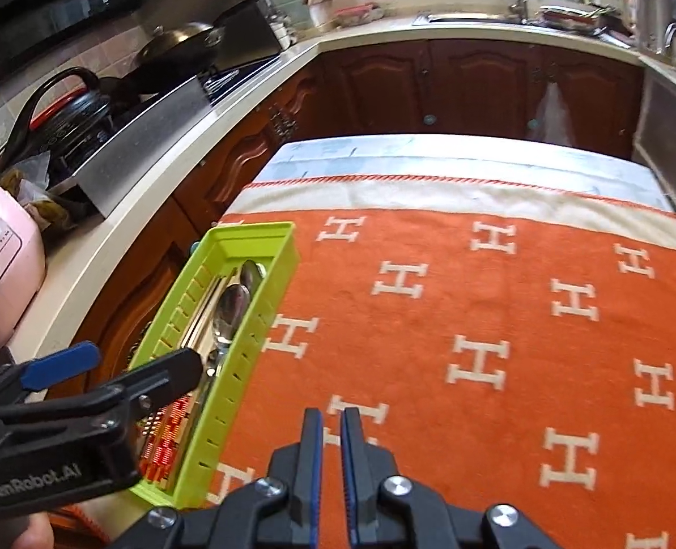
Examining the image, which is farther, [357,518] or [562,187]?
[562,187]

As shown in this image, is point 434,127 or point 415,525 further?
point 434,127

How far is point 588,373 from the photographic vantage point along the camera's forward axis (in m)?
0.23

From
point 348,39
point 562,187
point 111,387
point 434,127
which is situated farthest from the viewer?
point 434,127

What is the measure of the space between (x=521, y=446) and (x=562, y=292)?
0.16 meters

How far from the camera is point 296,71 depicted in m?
0.85

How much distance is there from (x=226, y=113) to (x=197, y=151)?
0.12 m

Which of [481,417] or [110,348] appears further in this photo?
[110,348]

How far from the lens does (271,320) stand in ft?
1.11

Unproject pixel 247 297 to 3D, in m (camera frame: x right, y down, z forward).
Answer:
(-0.084, 0.020, 0.317)

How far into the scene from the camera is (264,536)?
0.06 meters

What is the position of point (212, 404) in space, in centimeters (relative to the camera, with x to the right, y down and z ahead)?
(-9.8, 9.9, 24.5)

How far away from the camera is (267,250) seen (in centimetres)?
40.3

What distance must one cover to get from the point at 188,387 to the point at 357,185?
1.271ft

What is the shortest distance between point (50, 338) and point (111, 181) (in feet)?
0.83

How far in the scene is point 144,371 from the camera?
0.11 m

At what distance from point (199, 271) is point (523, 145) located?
19.82 inches

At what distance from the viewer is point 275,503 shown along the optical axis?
6.6 cm

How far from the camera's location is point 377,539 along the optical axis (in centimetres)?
5.8

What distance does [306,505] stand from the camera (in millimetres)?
66

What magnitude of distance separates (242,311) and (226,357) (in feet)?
0.18

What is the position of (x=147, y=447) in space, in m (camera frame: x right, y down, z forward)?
(-0.185, 0.160, 0.267)

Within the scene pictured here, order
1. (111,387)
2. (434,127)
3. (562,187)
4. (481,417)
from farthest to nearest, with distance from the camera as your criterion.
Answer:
(434,127)
(562,187)
(481,417)
(111,387)
